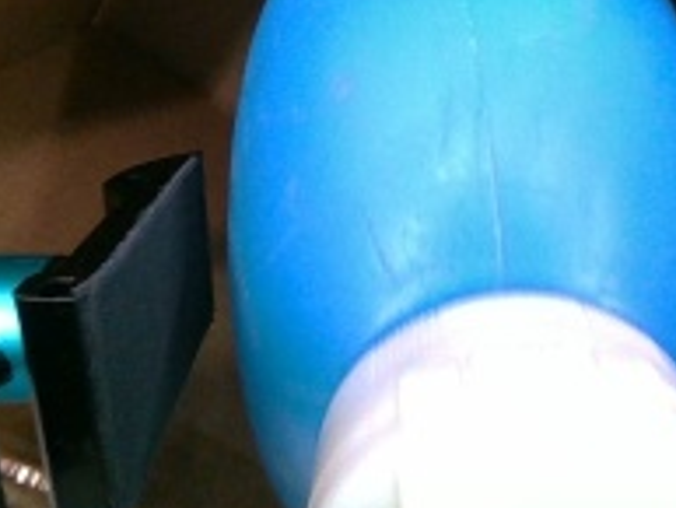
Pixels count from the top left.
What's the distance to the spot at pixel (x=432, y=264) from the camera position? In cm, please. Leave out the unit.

6.4

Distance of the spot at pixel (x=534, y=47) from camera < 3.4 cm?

No.

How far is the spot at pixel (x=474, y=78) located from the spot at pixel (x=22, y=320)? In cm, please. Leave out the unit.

4.6

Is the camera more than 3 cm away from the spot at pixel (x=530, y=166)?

Yes.

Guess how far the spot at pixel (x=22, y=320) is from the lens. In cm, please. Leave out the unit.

7.1

